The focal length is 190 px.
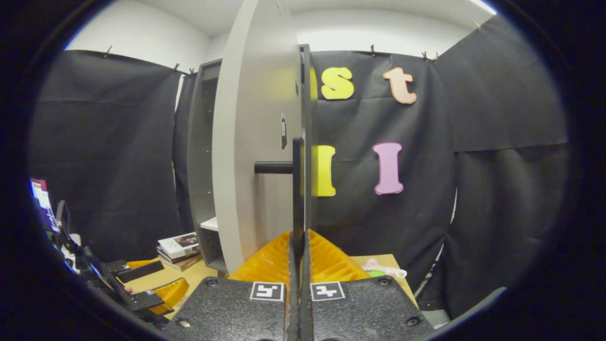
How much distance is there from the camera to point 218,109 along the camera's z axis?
0.090 m

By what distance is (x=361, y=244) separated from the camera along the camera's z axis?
893mm

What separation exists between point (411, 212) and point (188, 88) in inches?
64.07

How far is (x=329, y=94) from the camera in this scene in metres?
0.952

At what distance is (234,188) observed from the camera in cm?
9.6

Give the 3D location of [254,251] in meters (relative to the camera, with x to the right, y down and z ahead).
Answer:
(-0.036, 0.069, 0.120)

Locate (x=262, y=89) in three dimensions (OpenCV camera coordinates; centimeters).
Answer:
(-3.3, -7.5, 13.3)

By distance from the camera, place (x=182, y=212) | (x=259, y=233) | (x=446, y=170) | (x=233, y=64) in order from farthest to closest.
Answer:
(x=182, y=212), (x=446, y=170), (x=259, y=233), (x=233, y=64)

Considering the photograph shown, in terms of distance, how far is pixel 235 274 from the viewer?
7.8 cm

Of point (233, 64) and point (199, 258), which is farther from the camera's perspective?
point (199, 258)

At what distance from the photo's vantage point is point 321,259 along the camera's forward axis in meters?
0.096

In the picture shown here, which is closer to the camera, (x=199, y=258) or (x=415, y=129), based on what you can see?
(x=199, y=258)

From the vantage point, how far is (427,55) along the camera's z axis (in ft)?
2.405

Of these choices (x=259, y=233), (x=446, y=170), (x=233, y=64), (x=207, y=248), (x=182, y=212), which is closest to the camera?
(x=233, y=64)

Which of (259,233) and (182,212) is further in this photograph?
(182,212)

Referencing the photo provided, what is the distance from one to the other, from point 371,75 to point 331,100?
1.049 feet

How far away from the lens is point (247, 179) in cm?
11.3

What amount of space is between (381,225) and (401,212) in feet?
0.437

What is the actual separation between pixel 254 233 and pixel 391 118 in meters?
0.956

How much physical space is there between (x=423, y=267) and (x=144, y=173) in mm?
1771

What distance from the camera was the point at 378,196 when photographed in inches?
34.10

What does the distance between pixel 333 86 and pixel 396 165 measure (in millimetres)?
609

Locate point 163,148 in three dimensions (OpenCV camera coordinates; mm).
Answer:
(-875, -144, 884)
